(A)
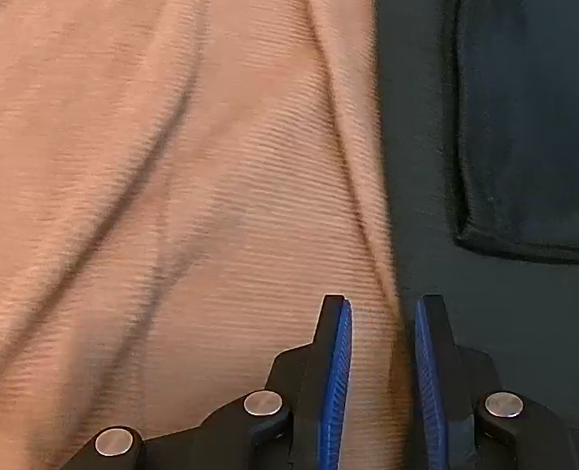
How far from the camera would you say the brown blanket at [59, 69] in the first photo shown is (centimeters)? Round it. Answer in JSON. {"value_cm": 12}
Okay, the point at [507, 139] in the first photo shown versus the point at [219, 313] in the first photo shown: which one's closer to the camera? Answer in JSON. {"value": "point at [219, 313] in the first photo shown"}
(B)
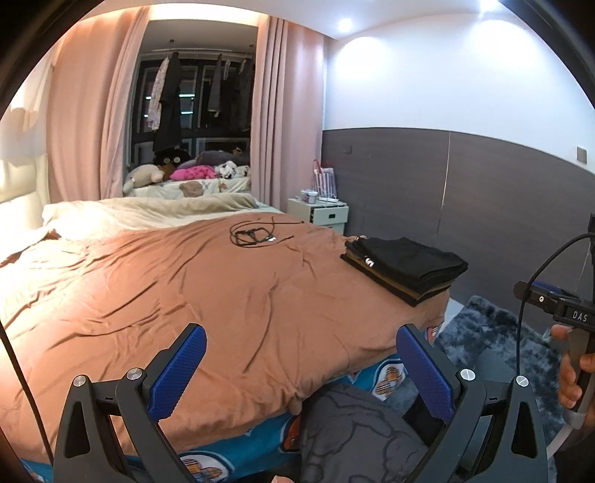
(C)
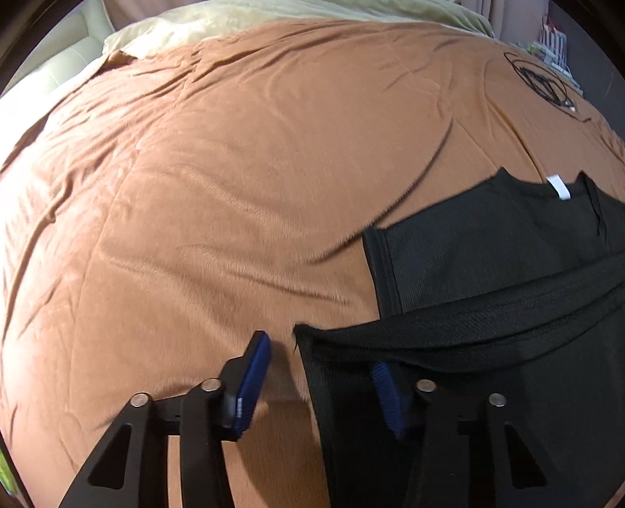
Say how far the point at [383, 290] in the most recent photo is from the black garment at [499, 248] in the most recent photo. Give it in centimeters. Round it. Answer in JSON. {"value_cm": 8}
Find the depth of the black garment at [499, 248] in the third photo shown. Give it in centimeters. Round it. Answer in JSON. {"value_cm": 12}
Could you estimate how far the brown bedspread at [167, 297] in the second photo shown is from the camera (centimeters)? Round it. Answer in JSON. {"value_cm": 53}
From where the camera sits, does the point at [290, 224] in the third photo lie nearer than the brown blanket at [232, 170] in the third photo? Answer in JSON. {"value": true}
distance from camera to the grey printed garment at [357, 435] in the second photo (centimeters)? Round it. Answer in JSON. {"value_cm": 24}
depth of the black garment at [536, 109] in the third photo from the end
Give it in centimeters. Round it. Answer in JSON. {"value_cm": 17}
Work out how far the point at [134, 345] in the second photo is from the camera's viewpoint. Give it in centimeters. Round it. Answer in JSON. {"value_cm": 35}
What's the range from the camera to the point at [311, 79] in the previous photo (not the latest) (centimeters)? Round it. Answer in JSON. {"value_cm": 162}
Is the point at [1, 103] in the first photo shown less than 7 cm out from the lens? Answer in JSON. {"value": false}
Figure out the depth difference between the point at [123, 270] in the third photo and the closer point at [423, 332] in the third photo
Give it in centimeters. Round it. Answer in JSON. {"value_cm": 5}
